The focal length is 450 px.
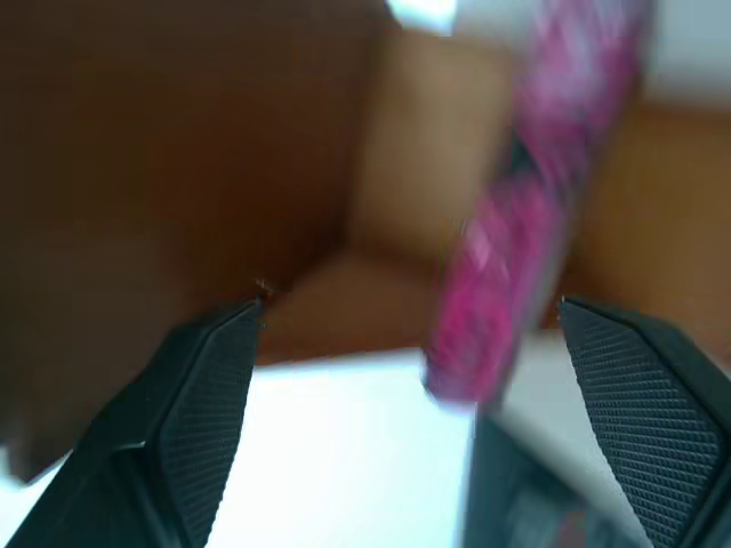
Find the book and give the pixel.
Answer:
[514,252]

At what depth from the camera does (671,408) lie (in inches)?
2.68

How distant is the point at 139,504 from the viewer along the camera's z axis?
0.06m

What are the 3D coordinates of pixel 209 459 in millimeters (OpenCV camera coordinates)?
(-26, 30, 73)

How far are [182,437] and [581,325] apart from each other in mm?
82

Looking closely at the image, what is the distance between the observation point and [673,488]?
6.8 centimetres

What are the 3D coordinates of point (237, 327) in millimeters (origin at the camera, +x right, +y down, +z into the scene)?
(-25, 10, 89)

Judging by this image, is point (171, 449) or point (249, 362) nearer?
point (171, 449)

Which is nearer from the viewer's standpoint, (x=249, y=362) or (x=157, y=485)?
(x=157, y=485)

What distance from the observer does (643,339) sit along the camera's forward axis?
2.98 inches

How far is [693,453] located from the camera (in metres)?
0.06

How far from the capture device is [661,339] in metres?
0.08

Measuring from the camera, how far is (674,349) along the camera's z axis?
0.07 m

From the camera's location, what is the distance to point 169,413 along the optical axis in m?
0.06

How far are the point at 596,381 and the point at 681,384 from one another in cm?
2.6

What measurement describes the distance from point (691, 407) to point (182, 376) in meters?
0.07
